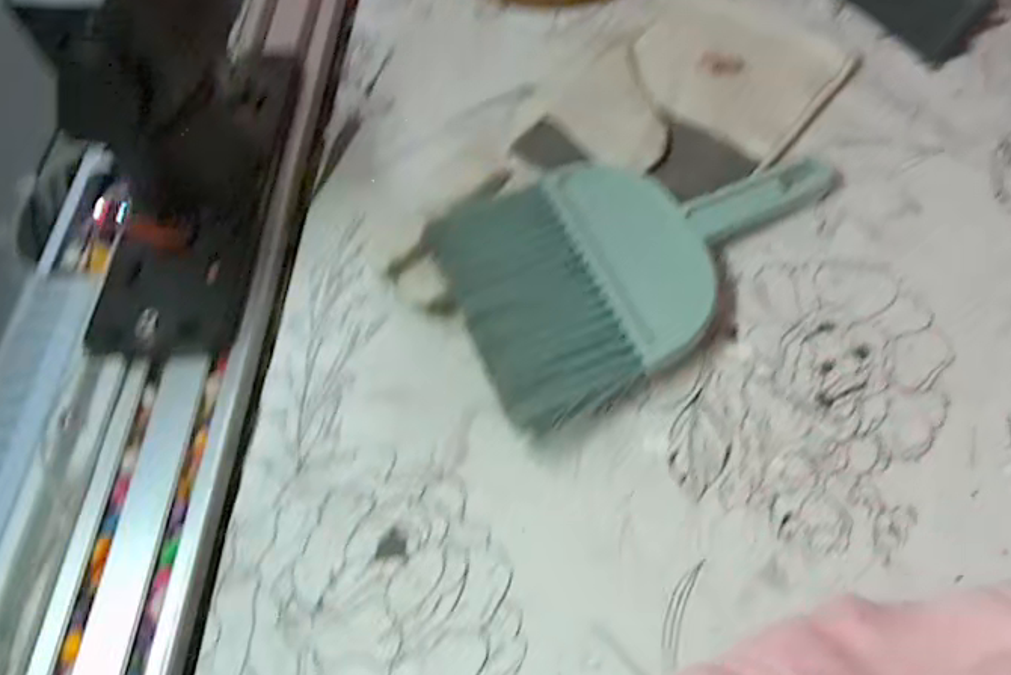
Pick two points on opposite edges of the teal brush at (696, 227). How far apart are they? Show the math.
Physical size ~ 19.5 cm
Endpoints: (471, 335), (828, 165)
Apparent size = sqrt((828 - 471)**2 + (335 - 165)**2) = 395 px
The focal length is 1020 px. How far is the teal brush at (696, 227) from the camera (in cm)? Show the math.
Distance from the camera = focal length * physical size / apparent size = 1020 * 19.5 / 395 = 50.4 cm
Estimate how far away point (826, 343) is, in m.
0.456
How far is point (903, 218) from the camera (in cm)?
49.5
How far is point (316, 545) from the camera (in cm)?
42.1
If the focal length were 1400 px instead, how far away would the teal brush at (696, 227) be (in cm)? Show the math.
Distance from the camera = focal length * physical size / apparent size = 1400 * 19.5 / 395 = 69.1 cm
